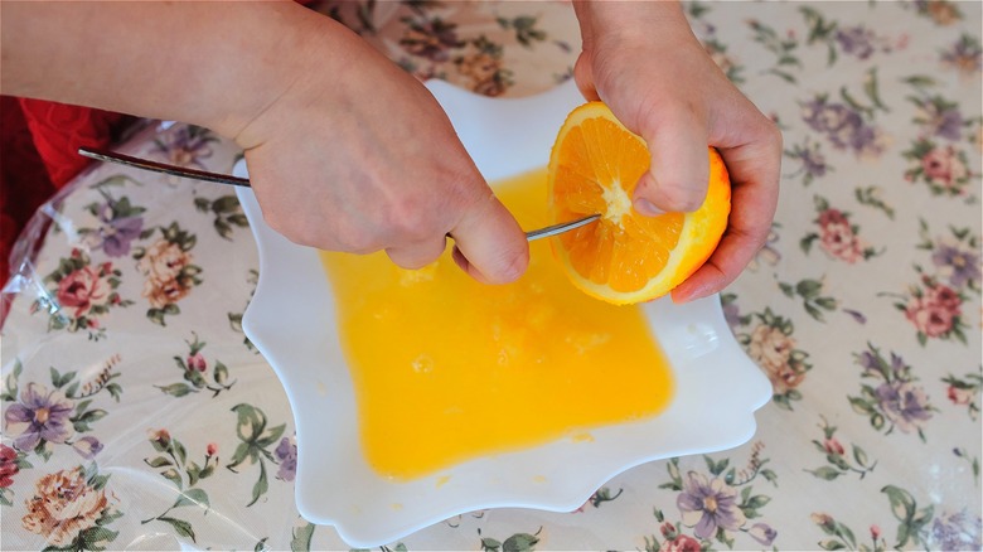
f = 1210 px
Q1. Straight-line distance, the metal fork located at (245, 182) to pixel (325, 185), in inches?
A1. 2.0 inches

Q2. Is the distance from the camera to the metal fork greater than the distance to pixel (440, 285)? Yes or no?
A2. no

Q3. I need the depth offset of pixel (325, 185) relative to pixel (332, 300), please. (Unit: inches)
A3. -3.4 inches

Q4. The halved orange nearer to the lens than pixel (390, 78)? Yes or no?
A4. no

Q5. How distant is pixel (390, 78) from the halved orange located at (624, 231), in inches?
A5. 4.7 inches

